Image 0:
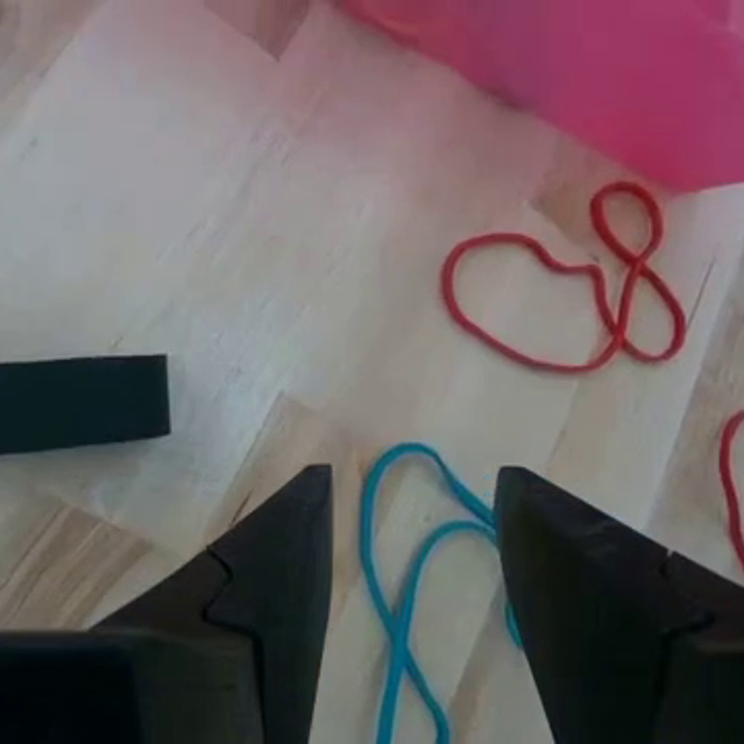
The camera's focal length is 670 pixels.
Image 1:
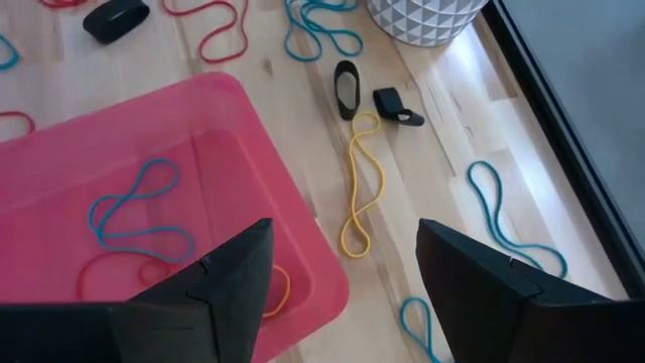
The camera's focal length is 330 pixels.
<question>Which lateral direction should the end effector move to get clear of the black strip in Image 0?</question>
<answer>Right.</answer>
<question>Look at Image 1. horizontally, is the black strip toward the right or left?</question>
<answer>Right.</answer>
